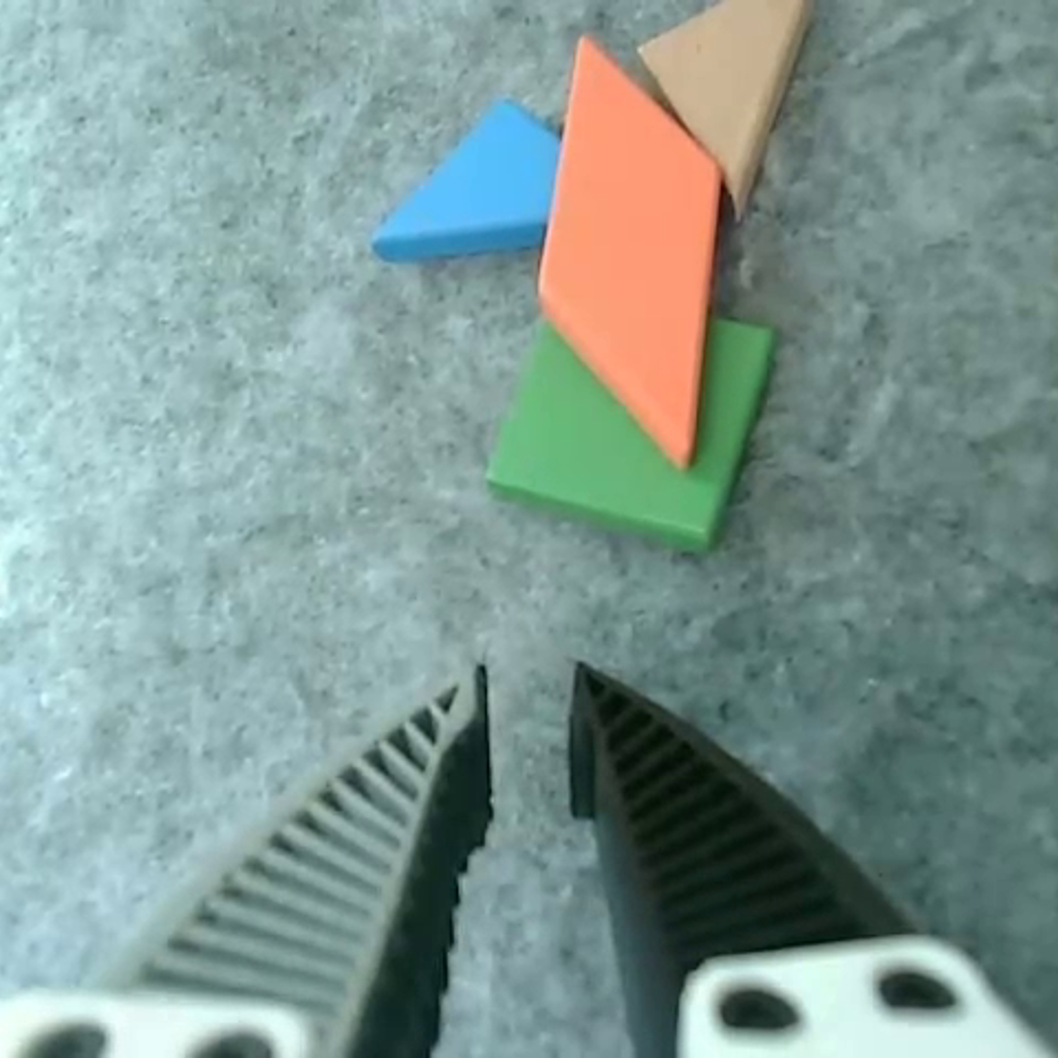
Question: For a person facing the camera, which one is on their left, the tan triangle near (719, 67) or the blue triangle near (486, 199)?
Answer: the tan triangle

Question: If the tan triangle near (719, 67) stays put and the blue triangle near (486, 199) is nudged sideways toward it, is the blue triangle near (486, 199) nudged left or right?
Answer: right

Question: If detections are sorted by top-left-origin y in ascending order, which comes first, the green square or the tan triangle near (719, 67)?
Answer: the tan triangle

